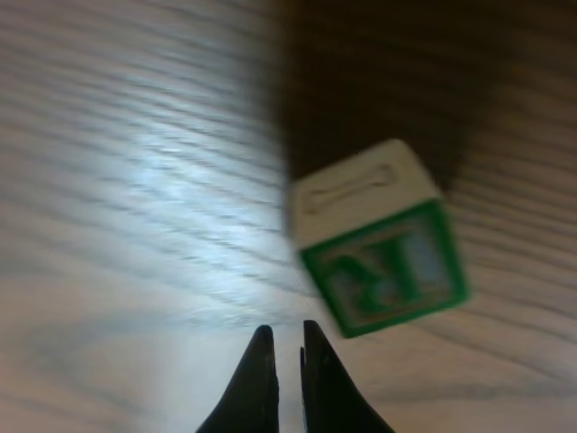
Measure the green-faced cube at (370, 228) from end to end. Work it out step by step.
Real size ≈ 4.0 cm
Edges: (349, 159), (400, 321)
Size in the image = √((400 − 349)² + (321 − 159)²) = 170 px
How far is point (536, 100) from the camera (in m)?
0.090
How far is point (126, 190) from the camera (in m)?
0.107
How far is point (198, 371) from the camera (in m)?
0.141
